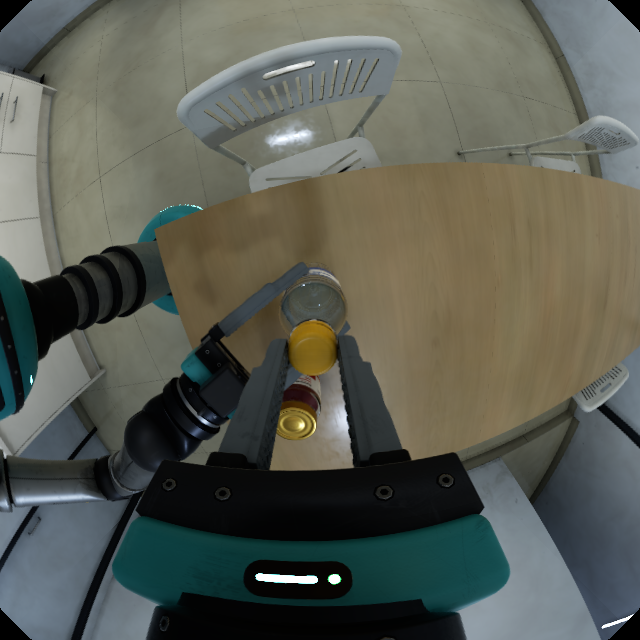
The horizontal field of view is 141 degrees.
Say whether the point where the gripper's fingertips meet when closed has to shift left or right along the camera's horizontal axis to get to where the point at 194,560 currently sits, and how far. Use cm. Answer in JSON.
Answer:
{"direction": "left", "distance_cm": 2.0}

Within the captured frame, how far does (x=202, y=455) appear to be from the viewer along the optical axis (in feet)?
4.865

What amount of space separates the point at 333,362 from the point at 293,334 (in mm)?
30

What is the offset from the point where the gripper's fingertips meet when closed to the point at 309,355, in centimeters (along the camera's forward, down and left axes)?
(-1.2, 0.3, 0.2)

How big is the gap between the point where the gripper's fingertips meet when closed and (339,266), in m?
0.210

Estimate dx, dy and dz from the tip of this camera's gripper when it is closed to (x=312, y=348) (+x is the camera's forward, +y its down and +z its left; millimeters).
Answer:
(-14, -2, 0)

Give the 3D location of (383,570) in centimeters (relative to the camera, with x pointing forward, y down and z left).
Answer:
(3.0, 4.4, -1.1)

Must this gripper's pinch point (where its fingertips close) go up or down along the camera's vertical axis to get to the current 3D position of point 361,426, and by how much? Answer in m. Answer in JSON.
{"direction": "down", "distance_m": 0.018}

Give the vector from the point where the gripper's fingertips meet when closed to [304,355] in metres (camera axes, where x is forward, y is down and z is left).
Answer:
(-0.012, 0.003, 0.005)

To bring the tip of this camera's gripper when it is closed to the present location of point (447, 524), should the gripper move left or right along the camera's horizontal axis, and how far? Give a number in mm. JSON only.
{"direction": "right", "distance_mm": 30}

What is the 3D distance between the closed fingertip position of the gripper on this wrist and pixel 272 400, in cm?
6.6

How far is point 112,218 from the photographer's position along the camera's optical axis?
962mm

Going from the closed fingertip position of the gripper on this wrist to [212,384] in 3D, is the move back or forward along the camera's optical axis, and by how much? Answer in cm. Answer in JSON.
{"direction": "forward", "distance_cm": 2.5}

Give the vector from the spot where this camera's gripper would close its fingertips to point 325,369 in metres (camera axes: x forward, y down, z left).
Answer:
(-0.009, 0.012, -0.008)

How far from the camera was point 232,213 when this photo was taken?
32.3cm

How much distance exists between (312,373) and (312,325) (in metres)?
0.030

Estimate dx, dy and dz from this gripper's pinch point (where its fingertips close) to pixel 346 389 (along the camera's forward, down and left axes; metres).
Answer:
(-0.055, 0.012, -0.016)

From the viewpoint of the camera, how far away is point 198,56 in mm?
697

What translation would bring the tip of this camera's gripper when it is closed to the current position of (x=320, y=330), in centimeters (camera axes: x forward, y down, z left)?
(-1.3, -1.2, -0.5)

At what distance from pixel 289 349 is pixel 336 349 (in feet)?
0.092
